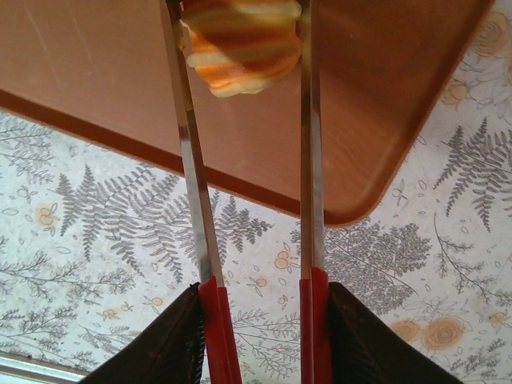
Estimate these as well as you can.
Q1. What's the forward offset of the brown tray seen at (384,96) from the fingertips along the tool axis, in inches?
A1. ~5.7 inches

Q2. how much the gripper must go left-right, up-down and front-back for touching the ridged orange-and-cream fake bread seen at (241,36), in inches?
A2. left by 0.4 inches, up by 2.9 inches, forward by 3.3 inches

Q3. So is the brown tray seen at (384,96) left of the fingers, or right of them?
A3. right

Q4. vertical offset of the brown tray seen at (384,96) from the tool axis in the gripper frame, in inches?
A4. up by 1.5 inches

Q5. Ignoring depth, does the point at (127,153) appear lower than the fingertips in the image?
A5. no

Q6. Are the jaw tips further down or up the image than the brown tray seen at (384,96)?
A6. down

